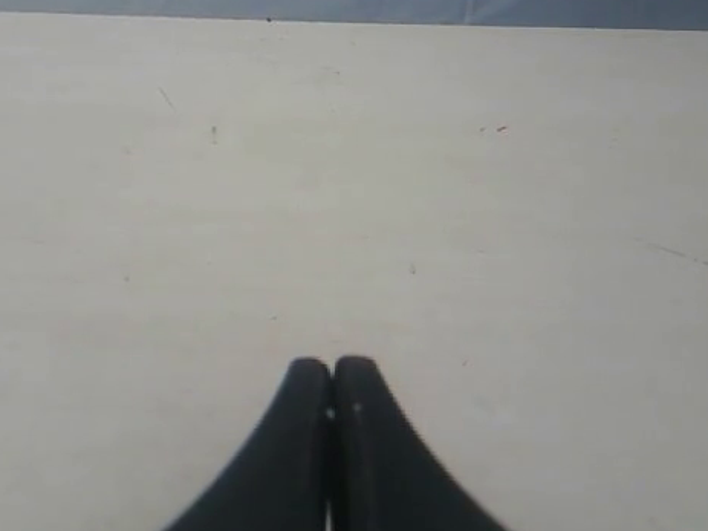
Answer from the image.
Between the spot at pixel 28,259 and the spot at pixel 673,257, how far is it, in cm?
The distance is about 34.8 centimetres.
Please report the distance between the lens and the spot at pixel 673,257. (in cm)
Maybe 42.4 centimetres.
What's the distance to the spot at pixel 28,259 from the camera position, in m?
It's roughly 0.395 metres from the lens.
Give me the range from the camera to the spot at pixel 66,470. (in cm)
About 30.1 centimetres from the camera.
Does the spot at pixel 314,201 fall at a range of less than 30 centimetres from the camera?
no
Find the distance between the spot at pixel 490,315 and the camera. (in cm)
The depth is 38.0 centimetres.
